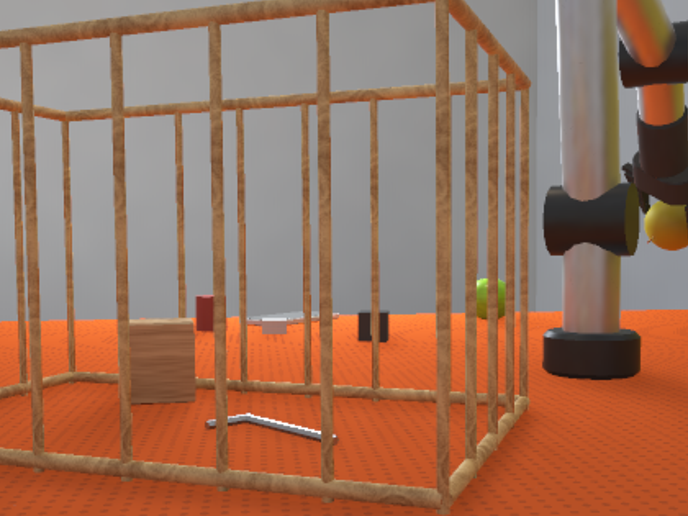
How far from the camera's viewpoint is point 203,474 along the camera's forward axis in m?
0.38

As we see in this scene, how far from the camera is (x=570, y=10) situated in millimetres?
668

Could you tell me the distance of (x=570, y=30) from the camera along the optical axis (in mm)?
671

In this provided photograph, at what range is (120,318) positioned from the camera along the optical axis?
0.40m

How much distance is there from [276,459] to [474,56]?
0.720 feet

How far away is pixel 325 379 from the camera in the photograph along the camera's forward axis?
0.36 m

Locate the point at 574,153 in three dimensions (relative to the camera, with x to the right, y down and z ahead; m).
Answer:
(0.181, -0.082, 0.685)

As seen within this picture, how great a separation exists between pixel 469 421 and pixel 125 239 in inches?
7.08

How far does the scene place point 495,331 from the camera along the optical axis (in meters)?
0.45

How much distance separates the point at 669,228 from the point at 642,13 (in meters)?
0.32

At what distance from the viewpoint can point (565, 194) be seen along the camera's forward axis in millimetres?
698

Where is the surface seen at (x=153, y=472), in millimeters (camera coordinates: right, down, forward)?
(-87, 98, 392)

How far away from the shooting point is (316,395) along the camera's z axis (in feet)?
2.00

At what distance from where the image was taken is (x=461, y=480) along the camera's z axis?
368 mm

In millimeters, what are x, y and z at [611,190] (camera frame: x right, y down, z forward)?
(209, -52, 681)
